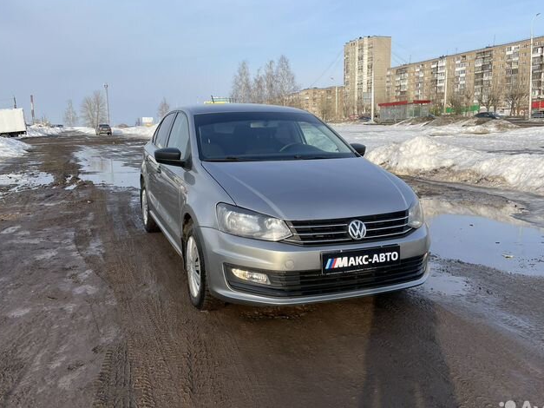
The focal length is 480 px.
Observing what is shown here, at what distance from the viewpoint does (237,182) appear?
145 inches

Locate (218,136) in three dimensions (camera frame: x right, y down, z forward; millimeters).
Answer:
(-527, -660, 4662)

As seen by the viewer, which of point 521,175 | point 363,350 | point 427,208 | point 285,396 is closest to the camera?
point 285,396

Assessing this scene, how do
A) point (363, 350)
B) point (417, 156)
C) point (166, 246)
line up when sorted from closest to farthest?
point (363, 350) → point (166, 246) → point (417, 156)

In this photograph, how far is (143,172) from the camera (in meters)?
6.75

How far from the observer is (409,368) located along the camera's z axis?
3009 mm

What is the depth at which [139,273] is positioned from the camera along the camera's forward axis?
4.87 meters

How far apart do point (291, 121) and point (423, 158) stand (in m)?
8.42

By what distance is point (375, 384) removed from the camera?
284 cm

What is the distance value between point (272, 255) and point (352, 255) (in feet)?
1.81

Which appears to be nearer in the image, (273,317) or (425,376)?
(425,376)

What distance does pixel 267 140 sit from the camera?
475 centimetres

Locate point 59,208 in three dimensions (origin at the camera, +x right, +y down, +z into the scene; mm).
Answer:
(-3825, 85, 8582)

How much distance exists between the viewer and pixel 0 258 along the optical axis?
5.48m

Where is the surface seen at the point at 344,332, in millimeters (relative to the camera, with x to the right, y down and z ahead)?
(532, 945, 3529)

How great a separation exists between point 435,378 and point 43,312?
9.99ft

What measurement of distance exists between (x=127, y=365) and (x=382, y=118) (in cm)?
6939

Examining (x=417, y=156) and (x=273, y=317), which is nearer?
(x=273, y=317)

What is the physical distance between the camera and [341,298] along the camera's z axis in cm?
330

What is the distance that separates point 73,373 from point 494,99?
77619 millimetres

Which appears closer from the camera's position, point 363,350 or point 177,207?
point 363,350

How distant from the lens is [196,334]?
351cm

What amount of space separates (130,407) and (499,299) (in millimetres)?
3119
